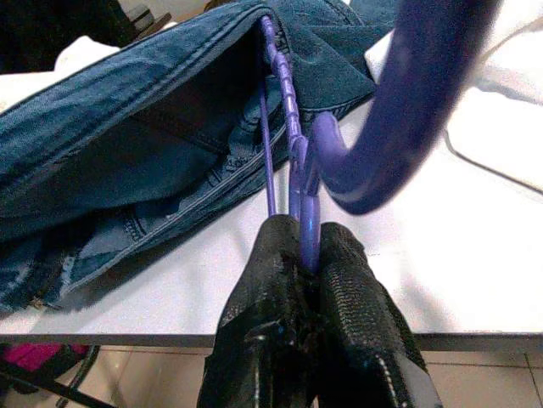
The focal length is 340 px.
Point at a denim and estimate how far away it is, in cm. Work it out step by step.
Location: (185, 131)
Edges: (137, 42), (225, 210)
Apparent span = √((225 - 137)² + (210 - 42)²) = 190 px
Real span ≈ 12.0 cm
Depth = focal length · real span / apparent span = 340 · 12.0 / 190 = 21.5 cm
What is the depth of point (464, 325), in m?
0.14
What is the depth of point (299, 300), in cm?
6.2
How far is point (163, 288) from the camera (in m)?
0.23
